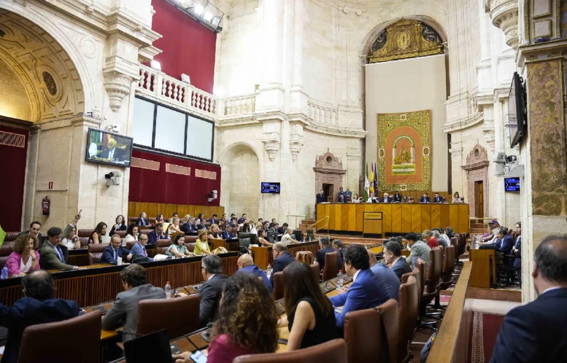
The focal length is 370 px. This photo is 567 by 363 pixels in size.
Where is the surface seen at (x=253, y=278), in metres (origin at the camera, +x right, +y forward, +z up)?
(-0.14, 1.77, -0.46)

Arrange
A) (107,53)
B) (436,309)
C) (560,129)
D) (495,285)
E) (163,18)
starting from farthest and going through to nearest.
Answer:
1. (163,18)
2. (107,53)
3. (495,285)
4. (436,309)
5. (560,129)

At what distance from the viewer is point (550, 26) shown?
4055 mm

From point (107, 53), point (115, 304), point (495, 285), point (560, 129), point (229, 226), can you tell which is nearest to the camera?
point (115, 304)

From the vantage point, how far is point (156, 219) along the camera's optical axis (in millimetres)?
10523

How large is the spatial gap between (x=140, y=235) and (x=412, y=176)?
1340 cm

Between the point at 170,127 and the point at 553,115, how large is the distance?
11.4 m

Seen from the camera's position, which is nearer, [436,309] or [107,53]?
[436,309]

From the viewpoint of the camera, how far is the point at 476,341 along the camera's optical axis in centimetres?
435

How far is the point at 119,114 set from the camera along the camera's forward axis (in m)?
8.98

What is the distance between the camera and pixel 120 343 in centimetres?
250

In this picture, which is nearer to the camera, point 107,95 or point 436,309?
point 436,309

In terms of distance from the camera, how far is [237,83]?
51.2 ft

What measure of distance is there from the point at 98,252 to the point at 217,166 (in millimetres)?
9526

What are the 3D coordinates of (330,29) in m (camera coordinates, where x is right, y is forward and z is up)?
(2.16, 17.12, 6.99)

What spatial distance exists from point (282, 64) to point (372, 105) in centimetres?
519

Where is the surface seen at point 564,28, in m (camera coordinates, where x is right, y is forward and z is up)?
(3.02, 3.99, 1.64)

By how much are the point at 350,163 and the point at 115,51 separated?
1098 centimetres

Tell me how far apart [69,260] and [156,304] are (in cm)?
415

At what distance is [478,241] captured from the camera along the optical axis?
968 cm

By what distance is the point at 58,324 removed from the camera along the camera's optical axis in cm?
200

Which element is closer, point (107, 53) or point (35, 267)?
point (35, 267)

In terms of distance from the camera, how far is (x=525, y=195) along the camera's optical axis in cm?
436
